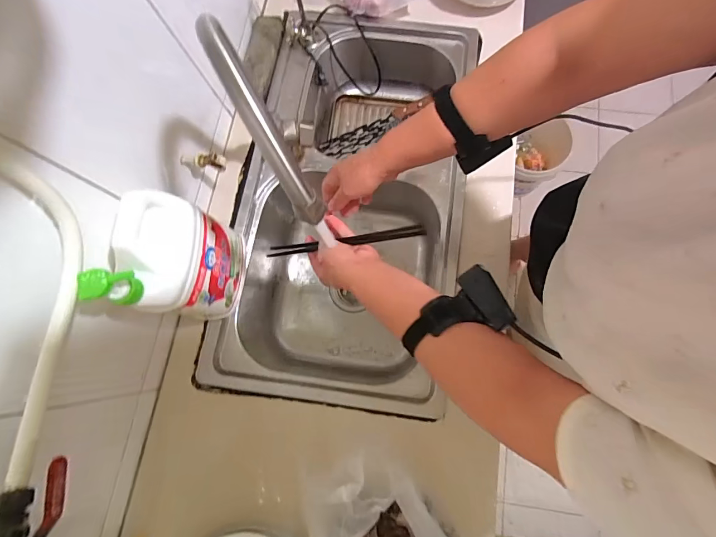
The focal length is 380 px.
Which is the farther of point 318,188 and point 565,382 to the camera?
point 318,188

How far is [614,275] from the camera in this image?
0.28 m

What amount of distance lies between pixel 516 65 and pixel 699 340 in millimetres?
270

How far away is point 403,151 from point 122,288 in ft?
1.14

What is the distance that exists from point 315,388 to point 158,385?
24.6 centimetres

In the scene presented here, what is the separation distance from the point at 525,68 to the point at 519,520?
1295 millimetres

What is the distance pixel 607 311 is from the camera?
26.9cm

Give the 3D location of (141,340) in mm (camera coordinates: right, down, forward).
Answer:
(-307, 101, 591)

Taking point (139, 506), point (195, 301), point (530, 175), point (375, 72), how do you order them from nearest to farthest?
1. point (195, 301)
2. point (139, 506)
3. point (375, 72)
4. point (530, 175)

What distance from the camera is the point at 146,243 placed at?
1.556ft

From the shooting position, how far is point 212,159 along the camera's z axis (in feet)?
1.96

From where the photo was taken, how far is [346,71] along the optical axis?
2.668 feet

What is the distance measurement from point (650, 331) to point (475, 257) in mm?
435

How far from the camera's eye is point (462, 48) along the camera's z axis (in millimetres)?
730

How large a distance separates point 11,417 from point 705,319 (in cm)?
59.6

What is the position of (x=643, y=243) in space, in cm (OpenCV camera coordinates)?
(20.9, -1.8, 26.1)

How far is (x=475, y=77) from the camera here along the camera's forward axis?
364 mm

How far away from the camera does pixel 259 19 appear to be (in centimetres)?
73.8

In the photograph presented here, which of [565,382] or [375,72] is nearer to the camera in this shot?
[565,382]

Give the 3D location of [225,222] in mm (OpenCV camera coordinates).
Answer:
(-232, -85, 703)

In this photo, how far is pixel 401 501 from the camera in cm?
51.8

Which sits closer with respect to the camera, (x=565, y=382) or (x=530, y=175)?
(x=565, y=382)

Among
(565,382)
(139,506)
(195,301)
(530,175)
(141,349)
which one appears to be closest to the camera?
(565,382)
